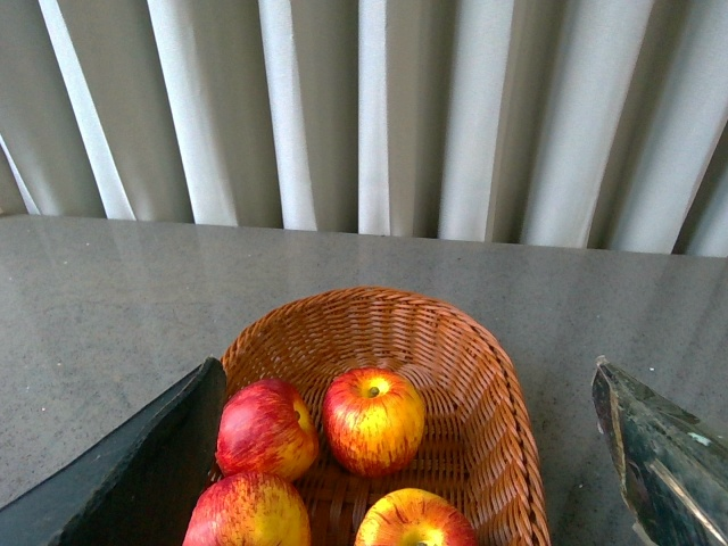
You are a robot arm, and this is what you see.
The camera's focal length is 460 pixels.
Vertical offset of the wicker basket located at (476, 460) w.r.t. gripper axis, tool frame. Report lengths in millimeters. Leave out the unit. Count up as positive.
-204
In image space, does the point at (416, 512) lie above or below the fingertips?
below
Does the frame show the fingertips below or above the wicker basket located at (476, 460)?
above
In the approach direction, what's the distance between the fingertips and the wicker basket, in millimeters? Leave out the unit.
138
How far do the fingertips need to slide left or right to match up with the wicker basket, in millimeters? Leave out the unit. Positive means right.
72
